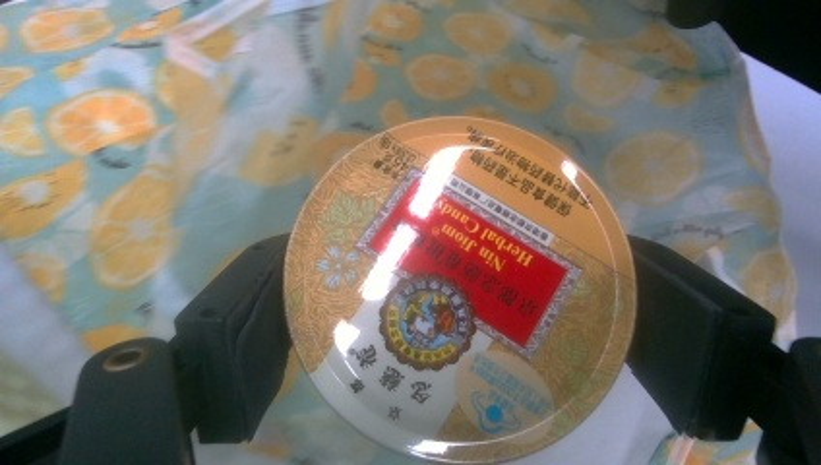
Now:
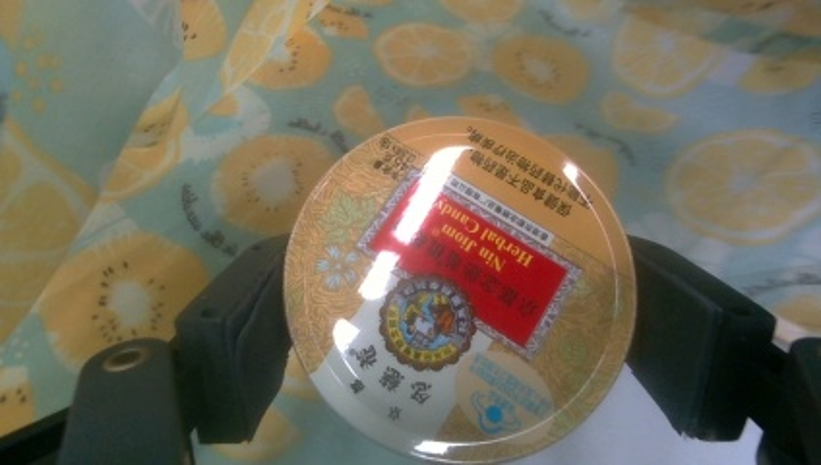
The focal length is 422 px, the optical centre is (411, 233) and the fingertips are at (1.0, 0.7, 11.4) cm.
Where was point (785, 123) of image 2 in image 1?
[677, 126]
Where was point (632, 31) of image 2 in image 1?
[585, 61]
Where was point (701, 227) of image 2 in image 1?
[624, 195]
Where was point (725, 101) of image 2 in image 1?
[643, 111]
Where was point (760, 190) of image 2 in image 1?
[661, 170]
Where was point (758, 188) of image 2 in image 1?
[660, 169]
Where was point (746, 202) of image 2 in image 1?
[652, 178]
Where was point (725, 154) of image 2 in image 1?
[643, 147]
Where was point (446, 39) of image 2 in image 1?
[454, 66]
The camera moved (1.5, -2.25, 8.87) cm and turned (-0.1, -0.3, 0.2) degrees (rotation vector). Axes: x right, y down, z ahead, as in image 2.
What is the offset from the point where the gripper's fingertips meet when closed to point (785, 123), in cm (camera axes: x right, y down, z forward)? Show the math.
Match in image 1: (677, 126)
Lens distortion: small
Corrected for the turn = (677, 126) rotated by (0.1, 0.3, -0.2) degrees = (680, 124)
Parallax in x = 680 - 785 = -105 px
Pixels from centre = 680 - 411 = 269 px
Depth = (focal length × move right - pixels from centre × move ahead) / parallax = (422 × 1.5 - 269 × 8.87) / (-105) = (633 - 2386.03) / (-105) = -1753.03 / (-105) = 16.7 cm
Right of the camera ≈ 15.0 cm
Down from the camera ≈ -4.4 cm
From the fingertips = (right, down, depth) - fingertips = (15.0, -4.4, 16.7) - (1.0, 0.7, 11.4) = (14.0, -5.1, 5.3) cm
If I closed now, would that point be between the fingertips? no
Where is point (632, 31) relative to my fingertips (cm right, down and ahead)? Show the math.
Match in image 1: (585, 61)
Lens distortion: small
Corrected for the turn = (585, 61) rotated by (0.1, 0.3, -0.2) degrees = (587, 59)
Parallax in x = 587 - 632 = -45 px
Pixels from centre = 587 - 411 = 176 px
Depth = (focal length × move right - pixels from centre × move ahead) / parallax = (422 × 1.5 - 176 × 8.87) / (-45) = (633 - 1561.12) / (-45) = -928.12 / (-45) = 20.6 cm
Right of the camera = (x - centre x) × depth / focal length = (632 - 411) × 20.6 / 422 = 10.8 cm
Down from the camera = (y - centre y) × depth / focal length = (31 - 233) × 20.6 / 422 = -9.9 cm
From the fingertips = (right, down, depth) - fingertips = (10.8, -9.9, 20.6) - (1.0, 0.7, 11.4) = (9.8, -10.6, 9.2) cm
If I closed now, would that point be between the fingertips? no
